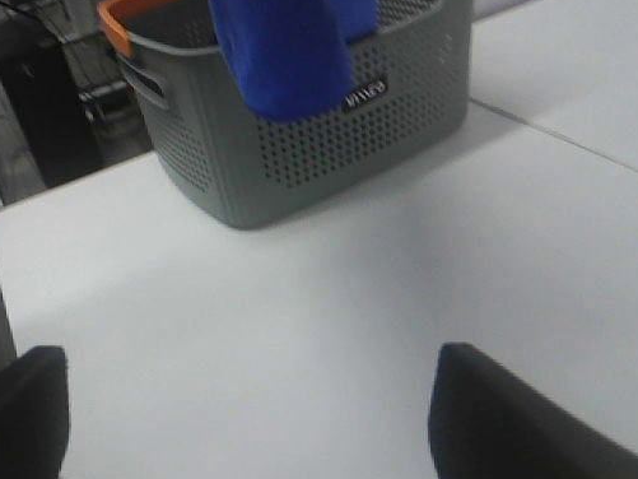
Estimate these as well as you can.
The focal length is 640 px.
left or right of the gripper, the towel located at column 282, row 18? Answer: right
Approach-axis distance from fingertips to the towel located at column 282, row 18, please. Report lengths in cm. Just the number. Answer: 25.6
